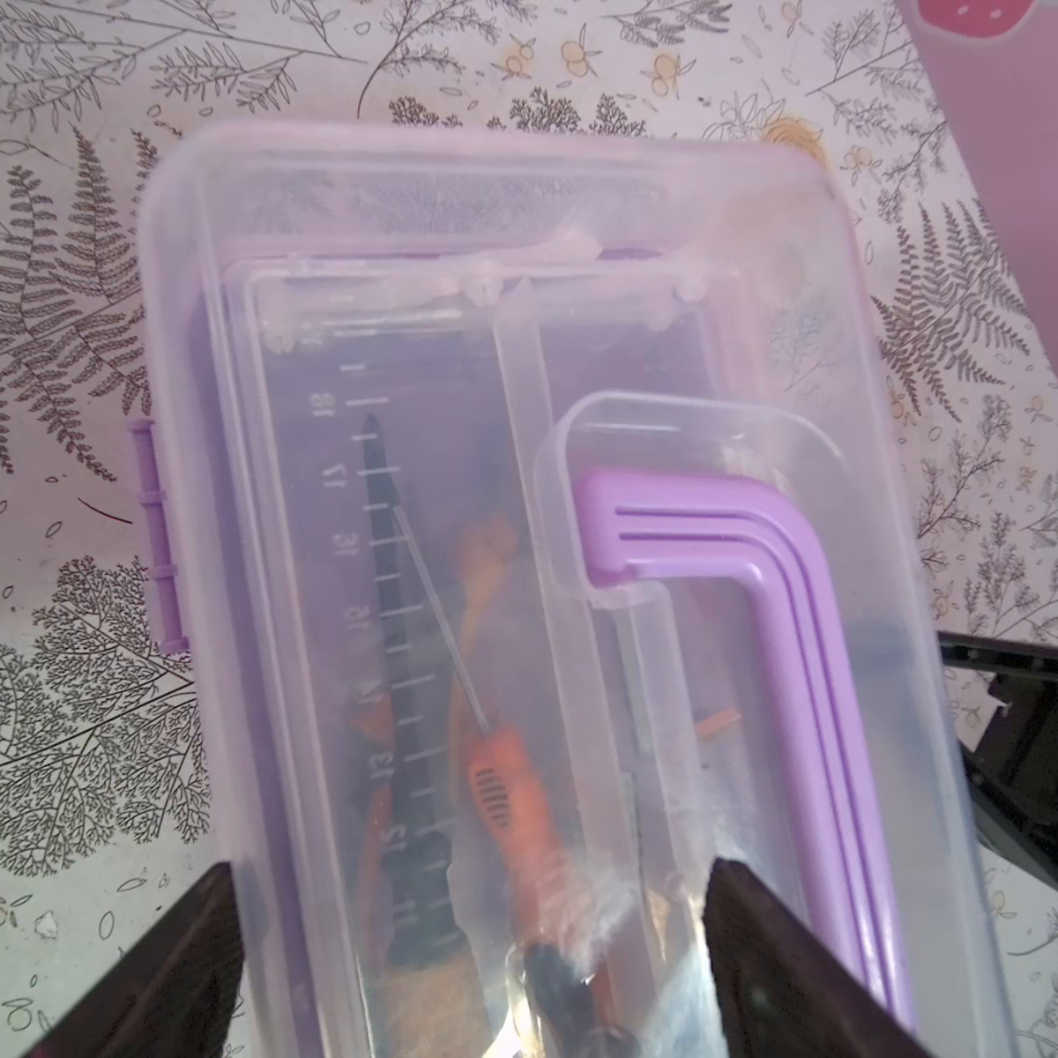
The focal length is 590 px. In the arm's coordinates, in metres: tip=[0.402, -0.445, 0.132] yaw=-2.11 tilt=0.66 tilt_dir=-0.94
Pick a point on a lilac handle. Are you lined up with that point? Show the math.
Lilac handle: pixel (756, 587)
Going straight down, the gripper lands at: (374, 755)
Error right in the image ≈ 0.042 m
Error up in the image ≈ 0.046 m
Image right, in the arm's axes = (cos(yaw), sin(yaw)) = (cos(-2.11), sin(-2.11)) = (-0.513, -0.858)
Image up, in the arm's axes = (-sin(yaw), cos(yaw)) = (0.858, -0.513)
Move = error right * image right + error up * image up = 0.042 * (-0.513, -0.858) + 0.046 * (0.858, -0.513) = (0.018, -0.060) m
Goal = tip + move = (0.402, -0.445) + (0.018, -0.060) = (0.420, -0.505) m
Distance to move = sqrt(0.018^2 + (-0.060)^2) = 0.063 m
Lined up (within 0.02 m)? 0.063 >= 0.02, so no
